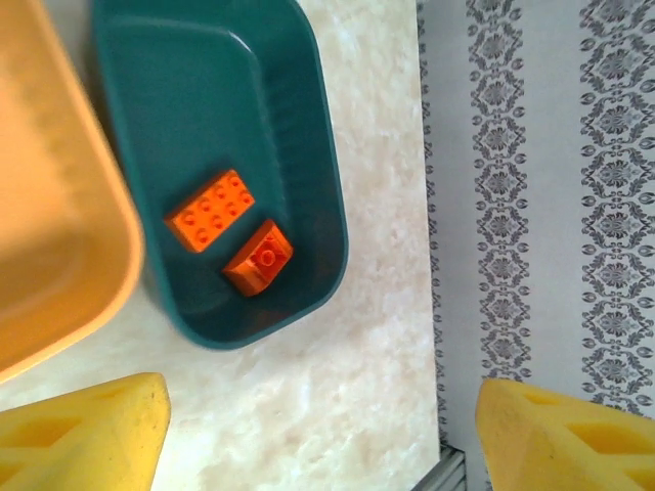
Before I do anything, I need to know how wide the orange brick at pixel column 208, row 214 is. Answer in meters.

0.034m.

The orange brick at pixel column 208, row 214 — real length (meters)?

0.066m.

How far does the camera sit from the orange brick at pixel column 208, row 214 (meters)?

0.300m.

